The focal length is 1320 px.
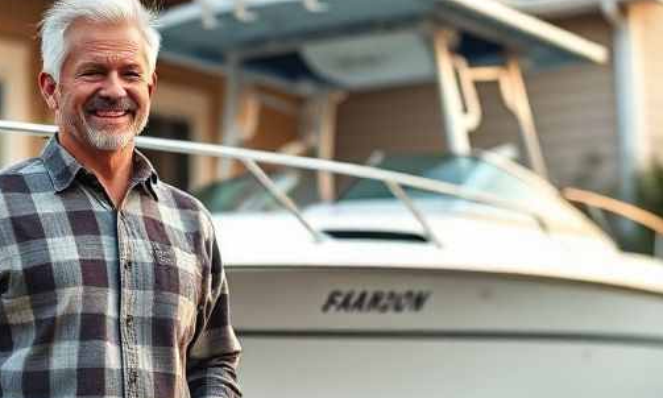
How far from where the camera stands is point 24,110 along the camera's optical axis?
8.60m

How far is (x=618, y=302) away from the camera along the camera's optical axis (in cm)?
587

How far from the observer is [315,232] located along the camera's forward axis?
451 centimetres

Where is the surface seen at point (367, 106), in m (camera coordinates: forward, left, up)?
(11.86, -0.32, 0.83)

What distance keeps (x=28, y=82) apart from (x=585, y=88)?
5008 millimetres

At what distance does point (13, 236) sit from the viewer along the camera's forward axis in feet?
7.36

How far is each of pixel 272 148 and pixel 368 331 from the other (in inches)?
241

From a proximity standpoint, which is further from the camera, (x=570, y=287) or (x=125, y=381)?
(x=570, y=287)

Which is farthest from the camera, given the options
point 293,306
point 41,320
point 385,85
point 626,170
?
point 626,170

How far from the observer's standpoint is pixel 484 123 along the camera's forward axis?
11.8 m

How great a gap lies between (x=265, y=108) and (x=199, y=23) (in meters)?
4.50

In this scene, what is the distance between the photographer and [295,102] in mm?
7945

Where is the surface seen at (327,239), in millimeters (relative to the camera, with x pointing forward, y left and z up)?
(4560, 14, -139)

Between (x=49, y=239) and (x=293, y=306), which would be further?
(x=293, y=306)

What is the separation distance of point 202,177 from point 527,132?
11.9 ft

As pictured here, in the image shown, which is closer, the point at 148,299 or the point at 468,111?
the point at 148,299

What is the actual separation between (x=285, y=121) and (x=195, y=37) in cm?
475

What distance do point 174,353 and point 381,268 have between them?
2297 millimetres

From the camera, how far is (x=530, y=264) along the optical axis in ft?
17.1

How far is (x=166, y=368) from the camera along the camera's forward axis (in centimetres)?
235

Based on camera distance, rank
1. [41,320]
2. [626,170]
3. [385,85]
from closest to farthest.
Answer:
[41,320] → [385,85] → [626,170]

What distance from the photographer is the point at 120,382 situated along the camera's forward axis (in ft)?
7.40

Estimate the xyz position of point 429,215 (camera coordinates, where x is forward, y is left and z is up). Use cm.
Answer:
(534, -39, -7)
